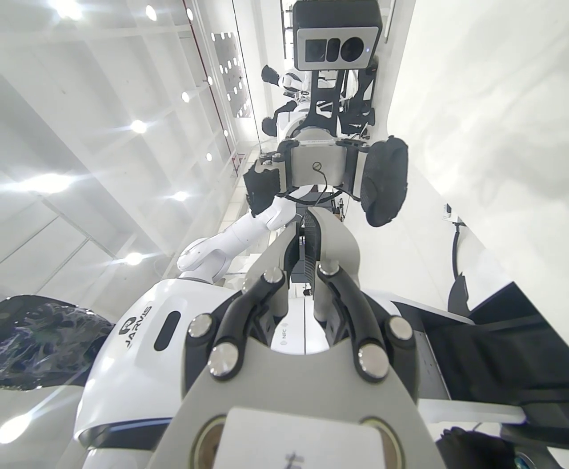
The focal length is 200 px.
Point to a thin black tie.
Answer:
(325, 180)

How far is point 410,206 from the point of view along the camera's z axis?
1726mm

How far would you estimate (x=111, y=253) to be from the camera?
162.82 inches

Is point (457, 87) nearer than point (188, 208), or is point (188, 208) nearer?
point (457, 87)

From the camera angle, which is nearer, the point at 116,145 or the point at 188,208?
the point at 116,145

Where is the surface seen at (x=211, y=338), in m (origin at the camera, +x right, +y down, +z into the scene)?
(-0.029, 0.038, 0.064)

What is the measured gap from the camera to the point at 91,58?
3625 mm

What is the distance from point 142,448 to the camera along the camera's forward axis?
327 millimetres

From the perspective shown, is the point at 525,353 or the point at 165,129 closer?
the point at 525,353

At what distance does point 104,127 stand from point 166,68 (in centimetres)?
229.2

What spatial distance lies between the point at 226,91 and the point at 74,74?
12.239 ft

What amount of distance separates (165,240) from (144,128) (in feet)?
8.68

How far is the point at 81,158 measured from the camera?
140.94 inches

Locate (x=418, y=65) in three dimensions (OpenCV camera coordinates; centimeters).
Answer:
(25.2, -33.3, 42.8)

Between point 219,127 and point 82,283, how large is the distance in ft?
17.87

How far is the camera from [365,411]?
0.158 feet

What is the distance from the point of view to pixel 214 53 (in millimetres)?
5850

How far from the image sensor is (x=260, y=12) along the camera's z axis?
5.09m
